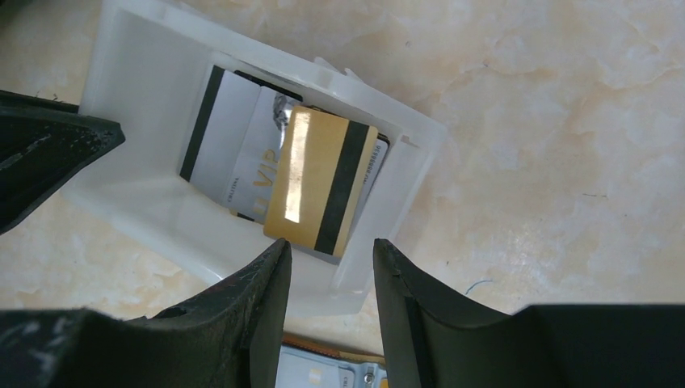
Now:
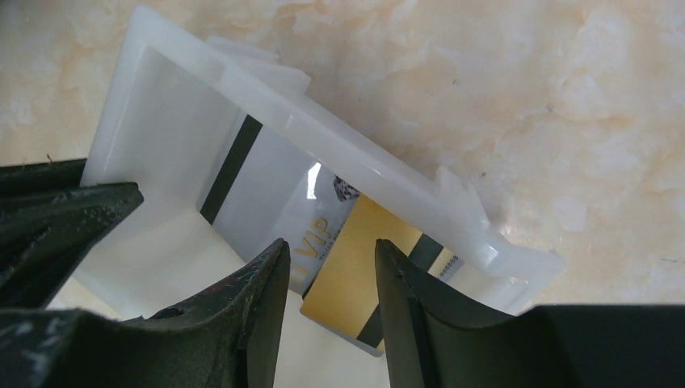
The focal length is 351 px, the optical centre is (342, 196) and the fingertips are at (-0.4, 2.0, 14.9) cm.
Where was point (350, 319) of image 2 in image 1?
[304, 232]
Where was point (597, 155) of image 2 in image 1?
[526, 103]
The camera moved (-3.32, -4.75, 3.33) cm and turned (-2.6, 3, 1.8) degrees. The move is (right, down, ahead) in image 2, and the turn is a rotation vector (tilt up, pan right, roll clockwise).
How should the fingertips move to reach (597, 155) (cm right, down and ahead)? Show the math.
Match in image 1: (526, 103)
Lens distortion: small
Corrected for the turn = (526, 103) rotated by (2.6, -3, -1.8) degrees = (502, 83)
Shift in x = 502 − 597 = -95 px
Pixels from centre = 502 − 342 = 160 px
Depth = (focal length × move right − pixels from centre × move ahead) / shift = (351 × (-3.32) − 160 × 3.33) / (-95) = (-1165.32 − 532.8) / (-95) = -1698.12 / (-95) = 17.9 cm
Right of the camera ≈ 13.2 cm
Down from the camera ≈ -2.1 cm
From the fingertips = (right, down, depth) − fingertips = (13.2, -2.1, 17.9) − (-0.4, 2.0, 14.9) = (13.6, -4.1, 3.0) cm
Between the fingers? no
